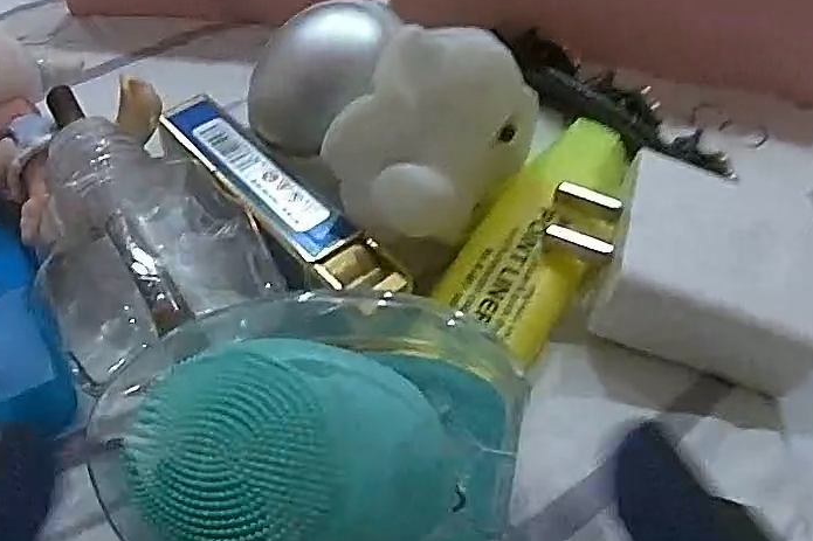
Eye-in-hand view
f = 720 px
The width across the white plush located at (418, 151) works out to 4.7cm.
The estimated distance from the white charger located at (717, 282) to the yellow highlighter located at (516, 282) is 4.1cm.
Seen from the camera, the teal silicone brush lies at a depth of 9.5cm.
